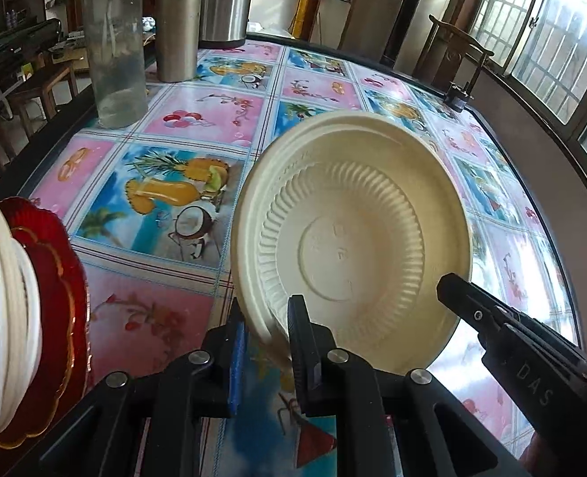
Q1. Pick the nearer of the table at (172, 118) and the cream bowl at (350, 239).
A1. cream bowl

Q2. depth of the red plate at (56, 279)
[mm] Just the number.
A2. 112

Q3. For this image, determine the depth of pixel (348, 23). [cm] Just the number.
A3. 167.4

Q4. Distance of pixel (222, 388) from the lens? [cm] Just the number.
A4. 6.7

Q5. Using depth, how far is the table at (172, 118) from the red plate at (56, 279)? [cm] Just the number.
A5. 23.7

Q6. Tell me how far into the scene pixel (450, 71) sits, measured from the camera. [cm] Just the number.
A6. 126.7

